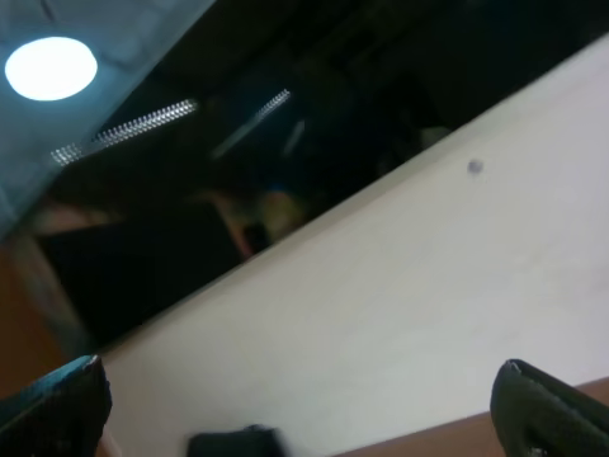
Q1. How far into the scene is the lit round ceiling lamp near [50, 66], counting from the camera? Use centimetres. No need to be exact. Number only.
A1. 112

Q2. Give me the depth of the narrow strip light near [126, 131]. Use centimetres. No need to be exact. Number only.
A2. 168

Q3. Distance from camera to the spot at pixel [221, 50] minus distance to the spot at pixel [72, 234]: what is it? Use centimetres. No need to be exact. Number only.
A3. -29

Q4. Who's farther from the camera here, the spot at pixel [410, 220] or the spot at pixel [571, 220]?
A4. spot at pixel [410, 220]

